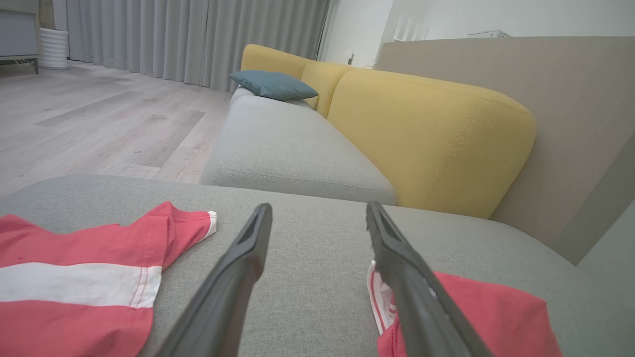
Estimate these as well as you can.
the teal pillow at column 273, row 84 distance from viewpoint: 160cm
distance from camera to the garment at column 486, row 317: 21cm
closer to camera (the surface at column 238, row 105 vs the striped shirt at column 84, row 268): the striped shirt at column 84, row 268
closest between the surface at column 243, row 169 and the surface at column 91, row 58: the surface at column 243, row 169
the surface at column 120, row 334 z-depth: 16cm
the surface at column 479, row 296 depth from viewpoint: 22cm
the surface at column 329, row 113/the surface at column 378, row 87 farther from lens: the surface at column 329, row 113
